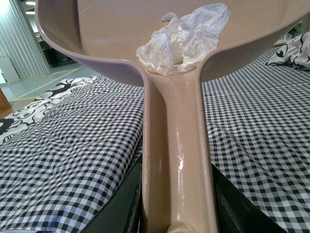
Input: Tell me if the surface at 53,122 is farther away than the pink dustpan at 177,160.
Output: Yes.
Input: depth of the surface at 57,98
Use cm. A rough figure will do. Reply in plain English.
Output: About 128 cm from the camera.
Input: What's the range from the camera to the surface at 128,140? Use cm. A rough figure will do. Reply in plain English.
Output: Estimated at 59 cm.
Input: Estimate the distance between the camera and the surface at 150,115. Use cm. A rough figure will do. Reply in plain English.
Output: Depth: 9 cm.
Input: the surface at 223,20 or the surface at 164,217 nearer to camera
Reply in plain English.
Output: The surface at 164,217 is closer to the camera.
